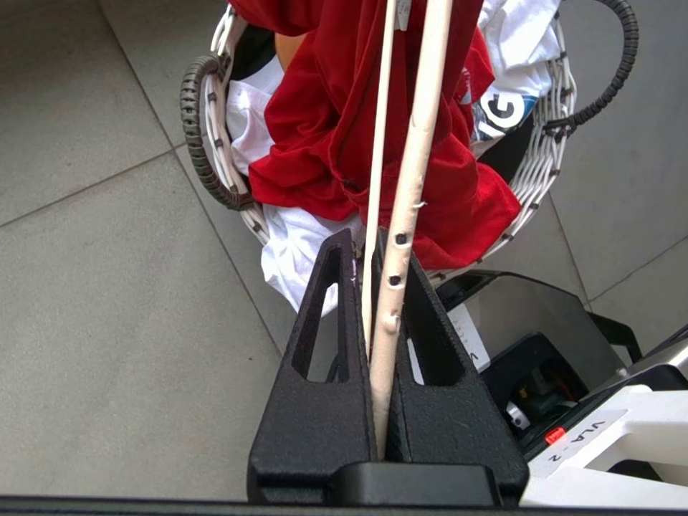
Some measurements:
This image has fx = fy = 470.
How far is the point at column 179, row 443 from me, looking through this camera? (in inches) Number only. 28.6
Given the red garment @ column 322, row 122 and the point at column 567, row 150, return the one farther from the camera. point at column 567, row 150
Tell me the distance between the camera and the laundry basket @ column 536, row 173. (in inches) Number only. 20.1
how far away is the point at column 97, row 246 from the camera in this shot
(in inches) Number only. 26.2
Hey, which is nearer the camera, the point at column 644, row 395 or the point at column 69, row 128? point at column 644, row 395
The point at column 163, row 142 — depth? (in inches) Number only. 27.1
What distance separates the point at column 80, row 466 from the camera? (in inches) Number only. 26.7
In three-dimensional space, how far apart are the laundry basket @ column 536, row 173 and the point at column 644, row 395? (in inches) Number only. 9.4
